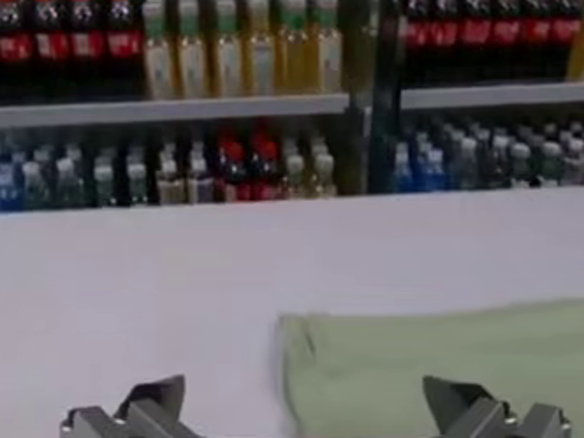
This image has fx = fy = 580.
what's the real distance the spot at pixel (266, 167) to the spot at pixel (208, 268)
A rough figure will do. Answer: 0.9 meters
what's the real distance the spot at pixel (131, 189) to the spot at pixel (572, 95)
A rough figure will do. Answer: 1.0 meters
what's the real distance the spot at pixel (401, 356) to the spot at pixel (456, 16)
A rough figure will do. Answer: 1.1 meters
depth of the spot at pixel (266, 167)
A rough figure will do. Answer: 1.3 meters
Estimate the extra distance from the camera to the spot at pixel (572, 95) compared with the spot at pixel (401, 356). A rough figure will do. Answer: 1.0 meters
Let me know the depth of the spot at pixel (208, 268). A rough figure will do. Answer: 0.5 meters
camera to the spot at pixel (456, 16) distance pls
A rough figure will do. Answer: 1.3 meters
